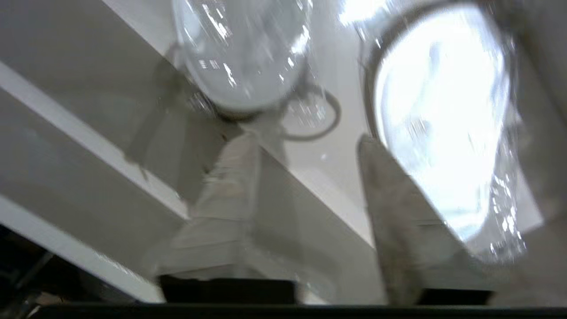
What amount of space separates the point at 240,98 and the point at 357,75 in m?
0.121

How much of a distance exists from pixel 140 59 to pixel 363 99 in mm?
226

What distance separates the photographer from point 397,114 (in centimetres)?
27.3

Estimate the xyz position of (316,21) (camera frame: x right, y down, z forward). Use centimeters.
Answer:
(2.8, -13.2, 26.8)

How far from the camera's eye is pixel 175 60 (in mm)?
290

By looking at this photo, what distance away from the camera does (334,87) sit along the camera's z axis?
0.967ft

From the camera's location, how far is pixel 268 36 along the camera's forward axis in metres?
0.228

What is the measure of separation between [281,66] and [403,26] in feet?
0.404

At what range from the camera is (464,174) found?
28.5cm

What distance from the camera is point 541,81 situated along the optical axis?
0.914 ft

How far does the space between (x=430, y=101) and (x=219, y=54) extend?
19.2 centimetres

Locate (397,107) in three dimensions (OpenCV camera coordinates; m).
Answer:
(0.105, -0.052, 0.270)

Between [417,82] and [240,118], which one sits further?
[240,118]

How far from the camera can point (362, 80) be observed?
0.949ft

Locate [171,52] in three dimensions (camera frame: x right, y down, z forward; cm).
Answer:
(-11.6, -11.0, 28.7)

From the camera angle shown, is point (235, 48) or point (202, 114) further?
point (202, 114)

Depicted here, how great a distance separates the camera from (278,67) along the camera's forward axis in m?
0.241

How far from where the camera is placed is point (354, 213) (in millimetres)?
368

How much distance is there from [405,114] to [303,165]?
126 millimetres

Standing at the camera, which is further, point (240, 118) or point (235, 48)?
point (240, 118)

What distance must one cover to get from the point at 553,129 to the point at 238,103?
0.329 metres
